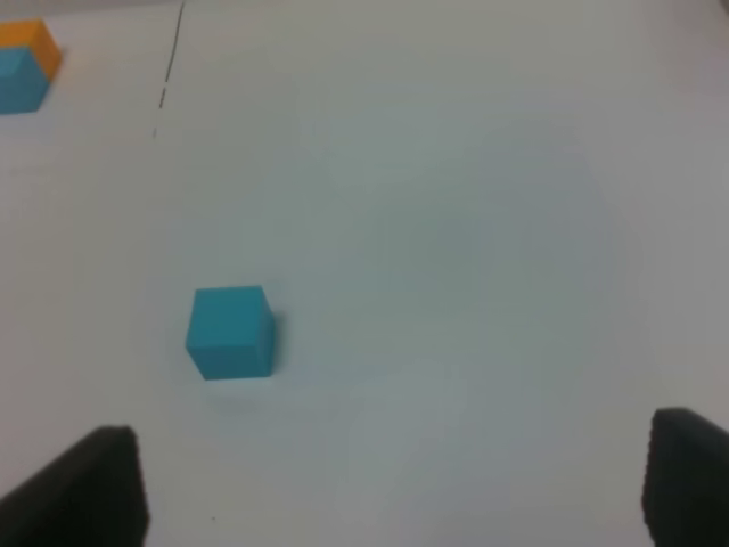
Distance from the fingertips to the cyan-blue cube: 0.285 m.
